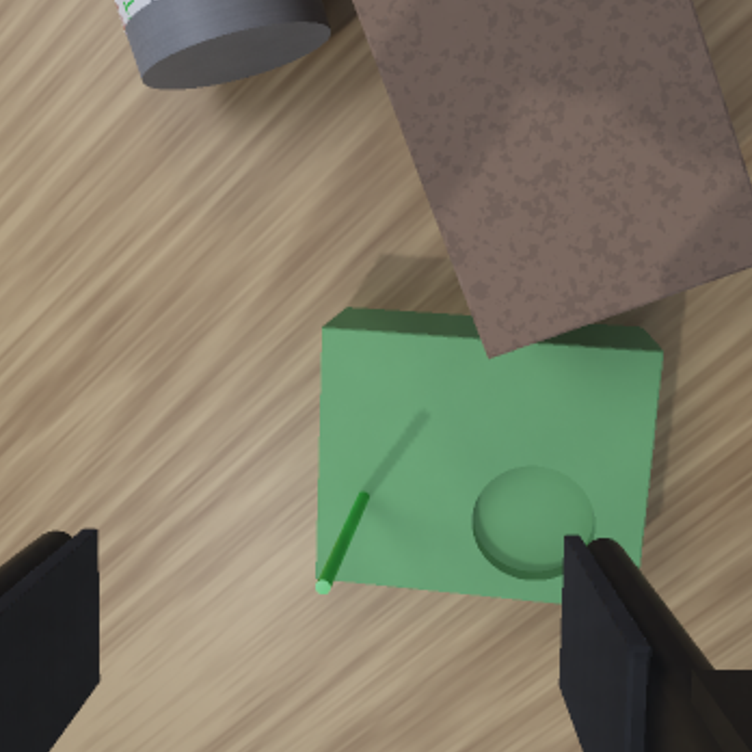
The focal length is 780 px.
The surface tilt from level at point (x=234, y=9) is 22 deg.
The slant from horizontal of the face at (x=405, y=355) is 0 deg.
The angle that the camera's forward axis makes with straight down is 17 deg.
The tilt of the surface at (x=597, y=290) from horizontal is 0 deg.
